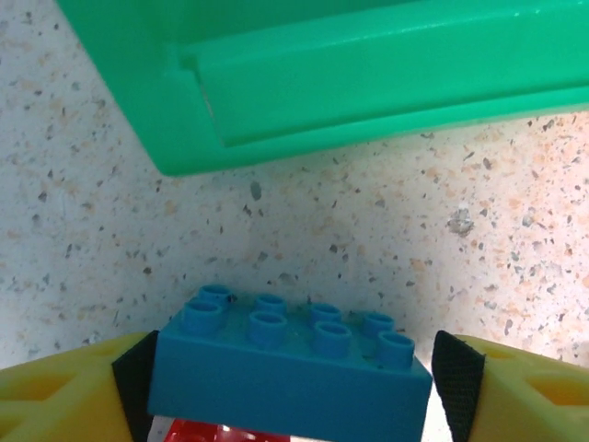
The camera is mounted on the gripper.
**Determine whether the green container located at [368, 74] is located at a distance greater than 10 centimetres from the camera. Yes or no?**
No

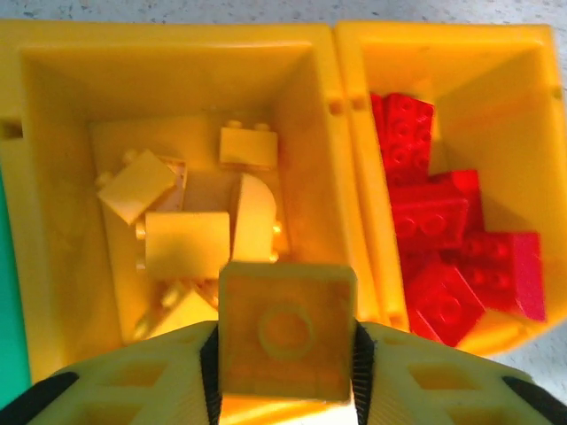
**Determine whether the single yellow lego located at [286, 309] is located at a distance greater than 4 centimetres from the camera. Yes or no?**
Yes

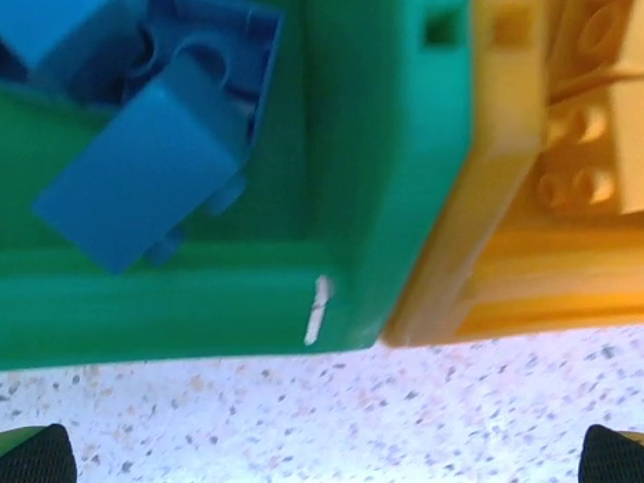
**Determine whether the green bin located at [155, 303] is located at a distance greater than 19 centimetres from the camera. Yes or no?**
No

